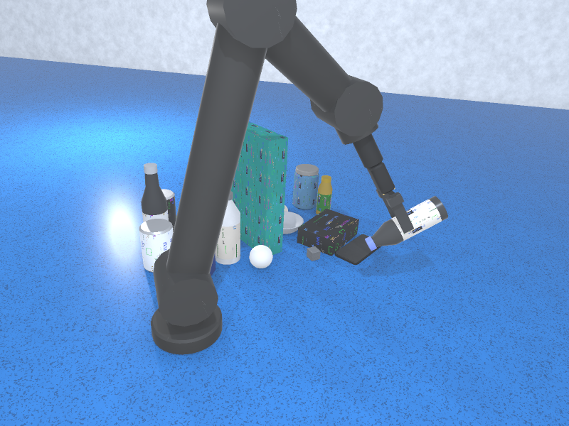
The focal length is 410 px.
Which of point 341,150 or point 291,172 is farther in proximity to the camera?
point 341,150

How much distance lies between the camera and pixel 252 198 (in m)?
1.027

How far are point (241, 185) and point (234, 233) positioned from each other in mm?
137

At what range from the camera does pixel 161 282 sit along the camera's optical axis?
2.350 ft

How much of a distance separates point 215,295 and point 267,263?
27.3 centimetres

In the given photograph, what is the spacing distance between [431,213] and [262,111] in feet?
5.755

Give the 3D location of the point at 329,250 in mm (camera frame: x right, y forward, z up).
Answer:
(117, 1073, -99)

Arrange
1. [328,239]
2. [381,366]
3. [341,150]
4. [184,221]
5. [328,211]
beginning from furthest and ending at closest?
1. [341,150]
2. [328,211]
3. [328,239]
4. [381,366]
5. [184,221]

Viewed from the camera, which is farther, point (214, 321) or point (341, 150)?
point (341, 150)

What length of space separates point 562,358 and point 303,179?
768 millimetres

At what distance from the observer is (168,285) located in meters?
0.691

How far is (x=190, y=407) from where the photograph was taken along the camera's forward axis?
658mm

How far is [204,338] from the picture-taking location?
2.468 feet

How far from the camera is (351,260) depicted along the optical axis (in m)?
1.048

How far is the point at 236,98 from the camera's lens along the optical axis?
0.603 meters

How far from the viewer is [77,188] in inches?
53.88

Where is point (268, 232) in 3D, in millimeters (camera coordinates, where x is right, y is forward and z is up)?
(-40, 1024, -48)

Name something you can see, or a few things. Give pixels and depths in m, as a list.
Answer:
- ball (261,256): 0.978 m
- can (154,240): 0.929 m
- bottle (230,236): 0.984 m
